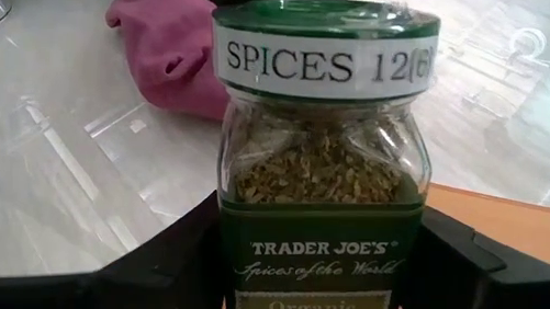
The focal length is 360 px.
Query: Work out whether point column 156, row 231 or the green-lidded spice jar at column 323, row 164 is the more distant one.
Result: point column 156, row 231
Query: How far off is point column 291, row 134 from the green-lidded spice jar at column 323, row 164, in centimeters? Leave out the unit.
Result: 0.8
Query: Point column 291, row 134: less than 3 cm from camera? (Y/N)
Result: N
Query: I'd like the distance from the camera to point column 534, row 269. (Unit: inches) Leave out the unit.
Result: 2.4
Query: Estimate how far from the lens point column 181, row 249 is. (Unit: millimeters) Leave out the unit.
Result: 67
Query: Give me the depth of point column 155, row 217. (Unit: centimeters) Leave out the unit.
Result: 19.2
